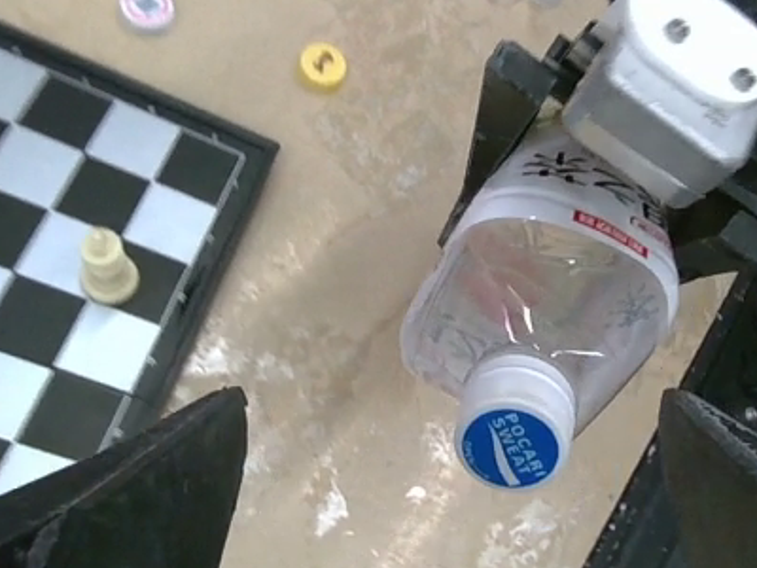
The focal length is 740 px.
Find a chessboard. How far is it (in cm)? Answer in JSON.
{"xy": [14, 144], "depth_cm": 36.7}
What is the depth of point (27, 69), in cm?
38.1
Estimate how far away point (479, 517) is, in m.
0.421
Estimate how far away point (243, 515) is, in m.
0.375
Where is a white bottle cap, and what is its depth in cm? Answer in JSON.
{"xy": [513, 432], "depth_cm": 18.5}
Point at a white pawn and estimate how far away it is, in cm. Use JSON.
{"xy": [106, 275], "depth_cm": 33.1}
